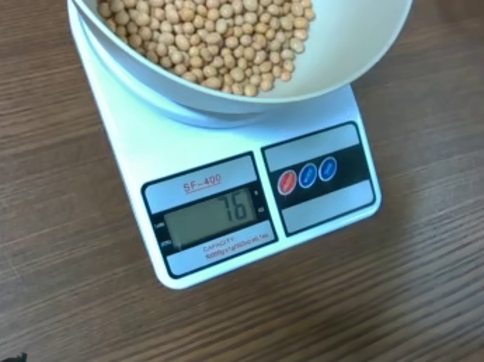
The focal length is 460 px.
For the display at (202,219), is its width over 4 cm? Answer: nope
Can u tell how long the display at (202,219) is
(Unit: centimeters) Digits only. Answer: 5.0
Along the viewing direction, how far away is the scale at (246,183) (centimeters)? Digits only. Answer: 26.4
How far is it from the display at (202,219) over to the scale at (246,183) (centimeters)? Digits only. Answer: 3.3
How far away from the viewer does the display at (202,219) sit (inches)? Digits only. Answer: 10.1
